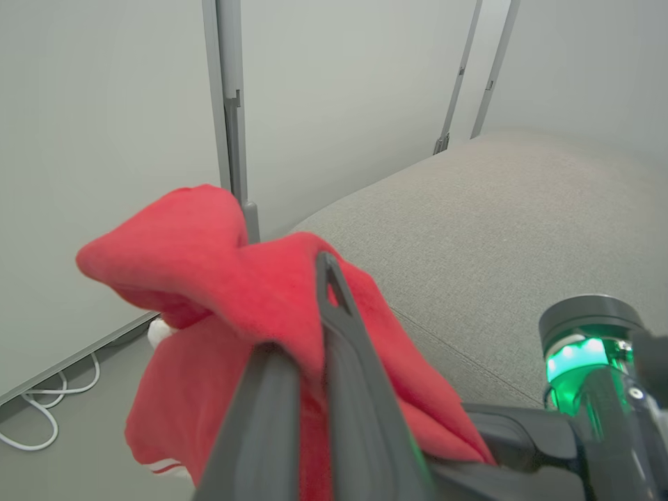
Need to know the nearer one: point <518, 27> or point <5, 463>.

point <5, 463>

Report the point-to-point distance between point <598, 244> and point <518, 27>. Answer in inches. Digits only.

39.3

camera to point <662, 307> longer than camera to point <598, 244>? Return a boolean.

False

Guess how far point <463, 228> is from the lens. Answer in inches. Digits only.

21.4

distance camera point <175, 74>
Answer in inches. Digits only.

21.9

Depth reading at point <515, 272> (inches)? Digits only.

18.2

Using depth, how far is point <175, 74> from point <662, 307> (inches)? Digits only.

31.6

